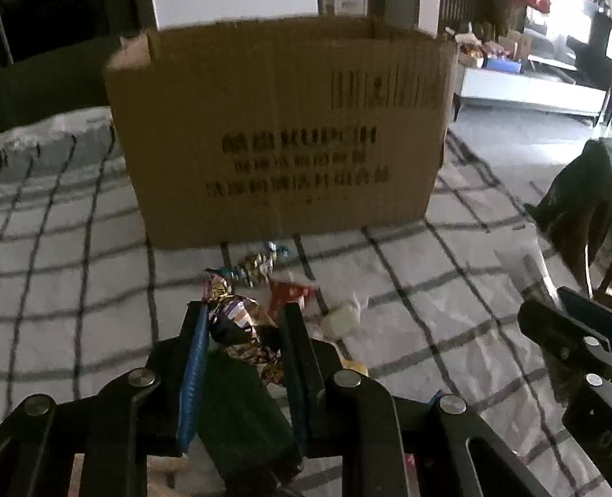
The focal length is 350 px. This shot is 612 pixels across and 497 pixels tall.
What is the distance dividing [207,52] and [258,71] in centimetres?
3.1

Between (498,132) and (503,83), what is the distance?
32.9 cm

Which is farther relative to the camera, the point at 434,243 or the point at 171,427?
the point at 434,243

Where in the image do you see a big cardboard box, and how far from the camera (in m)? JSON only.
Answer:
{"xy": [282, 133], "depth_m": 0.209}

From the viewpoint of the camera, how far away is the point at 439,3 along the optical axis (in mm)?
1791

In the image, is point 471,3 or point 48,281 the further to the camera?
point 471,3

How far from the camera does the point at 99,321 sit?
0.711 ft

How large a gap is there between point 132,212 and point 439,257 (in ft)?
0.90

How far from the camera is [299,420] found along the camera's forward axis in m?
0.07

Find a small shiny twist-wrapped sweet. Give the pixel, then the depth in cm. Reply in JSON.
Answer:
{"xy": [256, 264], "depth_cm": 24.6}

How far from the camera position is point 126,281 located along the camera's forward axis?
0.24 m

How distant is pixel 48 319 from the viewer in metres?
0.21

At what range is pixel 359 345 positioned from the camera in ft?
0.72

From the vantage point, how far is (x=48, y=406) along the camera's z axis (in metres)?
0.06

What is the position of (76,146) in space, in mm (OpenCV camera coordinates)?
(-305, -136, 385)

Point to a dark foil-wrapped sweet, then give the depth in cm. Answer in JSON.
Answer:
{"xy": [239, 327], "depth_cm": 11.4}

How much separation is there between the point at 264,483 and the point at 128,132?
212 mm

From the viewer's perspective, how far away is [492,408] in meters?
0.19

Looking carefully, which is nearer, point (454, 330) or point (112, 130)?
point (454, 330)

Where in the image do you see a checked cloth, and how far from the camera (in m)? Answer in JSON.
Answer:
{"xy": [31, 270], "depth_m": 0.241}

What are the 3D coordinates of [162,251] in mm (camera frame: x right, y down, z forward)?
(-115, 3, 266)
